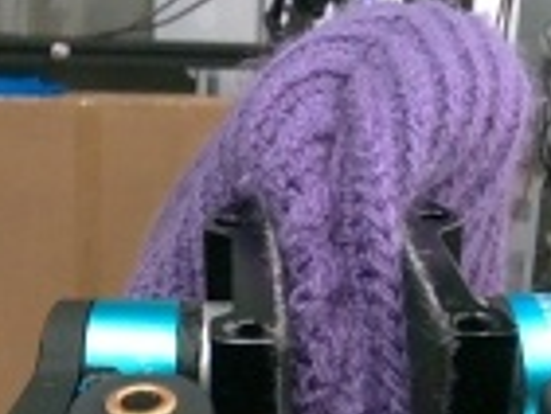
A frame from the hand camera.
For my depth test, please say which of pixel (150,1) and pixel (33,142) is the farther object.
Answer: Pixel (150,1) sits farther back.
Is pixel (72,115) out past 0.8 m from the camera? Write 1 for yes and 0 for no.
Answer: 1
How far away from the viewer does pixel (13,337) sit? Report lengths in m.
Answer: About 1.92 m from the camera.
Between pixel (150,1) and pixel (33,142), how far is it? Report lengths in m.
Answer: Around 0.99 m.
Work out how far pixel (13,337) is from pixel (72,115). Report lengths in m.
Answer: About 0.53 m, straight-line.
